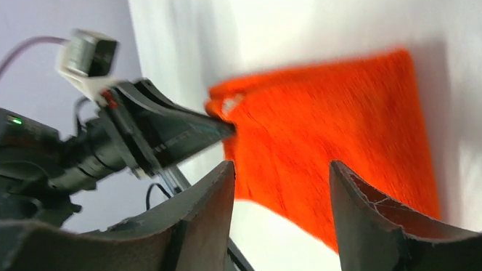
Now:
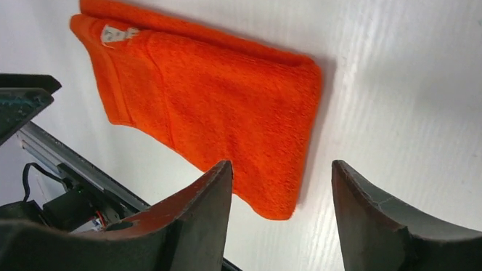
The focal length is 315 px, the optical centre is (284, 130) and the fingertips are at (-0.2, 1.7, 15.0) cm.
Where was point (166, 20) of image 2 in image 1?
[265, 77]
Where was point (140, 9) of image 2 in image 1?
[247, 78]
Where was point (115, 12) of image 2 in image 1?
[230, 88]
